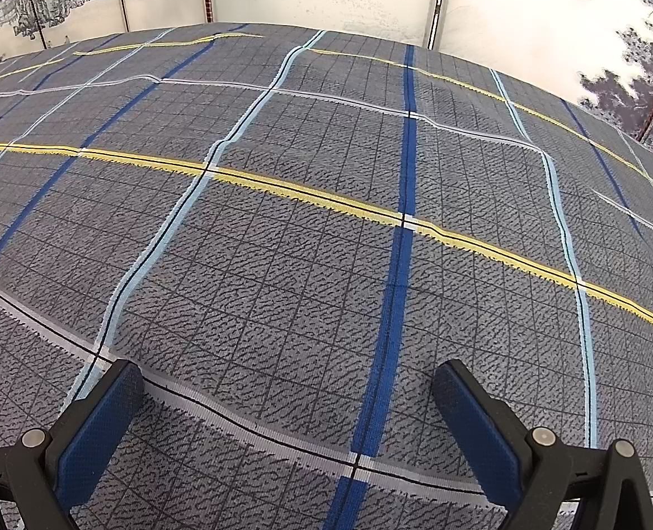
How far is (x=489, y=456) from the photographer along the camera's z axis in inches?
2.81

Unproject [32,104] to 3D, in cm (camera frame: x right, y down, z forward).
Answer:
(-30.2, -17.3, 23.2)

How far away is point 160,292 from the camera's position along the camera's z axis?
0.411 ft

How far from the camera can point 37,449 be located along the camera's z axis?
4.8 centimetres

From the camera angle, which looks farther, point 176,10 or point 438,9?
point 176,10

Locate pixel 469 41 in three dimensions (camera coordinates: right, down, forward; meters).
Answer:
(0.298, -0.440, 0.538)

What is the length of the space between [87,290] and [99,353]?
0.106 ft

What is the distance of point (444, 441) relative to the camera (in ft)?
0.334

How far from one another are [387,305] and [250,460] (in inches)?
2.96

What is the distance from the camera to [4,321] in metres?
0.105

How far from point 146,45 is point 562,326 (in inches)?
18.59

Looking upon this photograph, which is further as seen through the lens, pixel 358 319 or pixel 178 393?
pixel 358 319

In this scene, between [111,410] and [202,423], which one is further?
[202,423]

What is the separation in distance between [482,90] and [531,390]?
0.278 metres

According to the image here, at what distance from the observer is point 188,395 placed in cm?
10.3

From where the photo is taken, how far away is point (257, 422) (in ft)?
0.332

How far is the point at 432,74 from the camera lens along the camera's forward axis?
283mm

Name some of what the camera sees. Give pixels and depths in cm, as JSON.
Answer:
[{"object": "table", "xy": [347, 249], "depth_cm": 14.7}]
